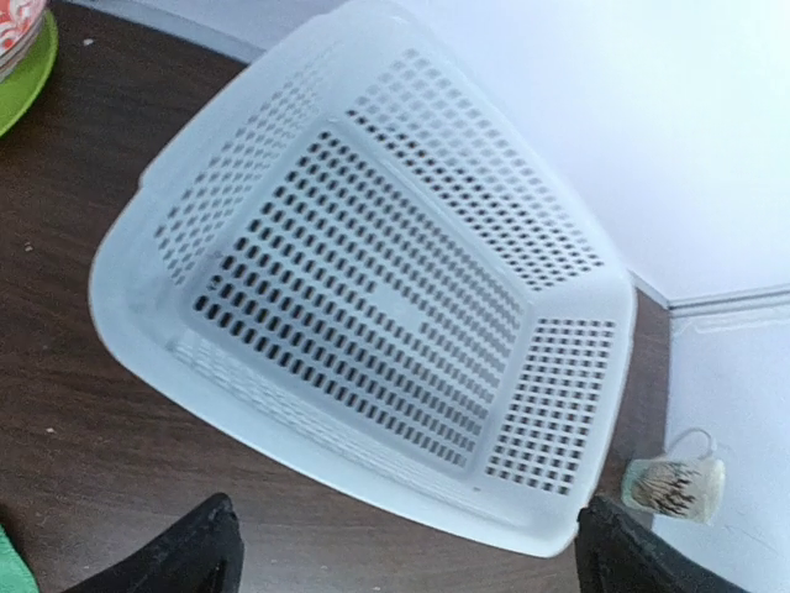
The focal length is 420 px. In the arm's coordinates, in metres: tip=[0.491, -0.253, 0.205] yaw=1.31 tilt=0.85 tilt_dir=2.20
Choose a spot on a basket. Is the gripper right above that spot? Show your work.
Basket: pixel (347, 271)
Going straight down, the gripper lands at: (291, 467)
Error right in the picture ≈ 0.074 m
Error up in the picture ≈ 0.121 m
Picture right, in the arm's axes = (cos(yaw), sin(yaw)) = (cos(1.31), sin(1.31)) = (0.258, 0.966)
Picture up, in the arm's axes = (-sin(yaw), cos(yaw)) = (-0.966, 0.258)
Move = error right × picture right + error up × picture up = 0.074 × (0.258, 0.966) + 0.121 × (-0.966, 0.258) = (-0.098, 0.103) m
Target = tip + move = (0.491, -0.253) + (-0.098, 0.103) = (0.393, -0.150) m
Length of the move = √((-0.098)² + 0.103²) = 0.142 m
Lined up (within 0.02 m)? 0.142 ≥ 0.02, so no
